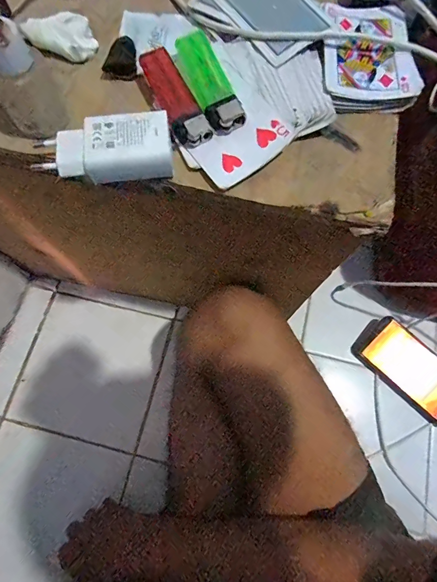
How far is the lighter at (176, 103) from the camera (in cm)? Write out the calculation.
Endpoints: (147, 52), (198, 144)
Actual size ≈ 7.2 cm
Size in the image = sqrt((198 - 147)^2 + (144 - 52)^2) = 105 px
Focal length ≈ 340 px
Distance from the camera = focal length * actual size / size in the image = 340 * 7.2 / 105 = 23.3 cm
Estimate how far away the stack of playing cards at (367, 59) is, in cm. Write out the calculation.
Endpoints: (325, 82), (423, 82)
Actual size ≈ 7.1 cm
Size in the image = 423 - 325 = 98 px
Distance from the camera = focal length * actual size / size in the image = 340 * 7.1 / 98 = 24.6 cm
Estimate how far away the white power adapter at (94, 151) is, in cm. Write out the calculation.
Endpoints: (31, 167), (172, 153)
Actual size ≈ 9.0 cm
Size in the image = sqrt((172 - 31)^2 + (167 - 153)^2) = 142 px
Distance from the camera = focal length * actual size / size in the image = 340 * 9.0 / 142 = 21.5 cm
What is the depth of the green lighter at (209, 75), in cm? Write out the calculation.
Endpoints: (182, 36), (231, 131)
Actual size ≈ 7.3 cm
Size in the image = sqrt((231 - 182)^2 + (131 - 36)^2) = 107 px
Distance from the camera = focal length * actual size / size in the image = 340 * 7.3 / 107 = 23.2 cm
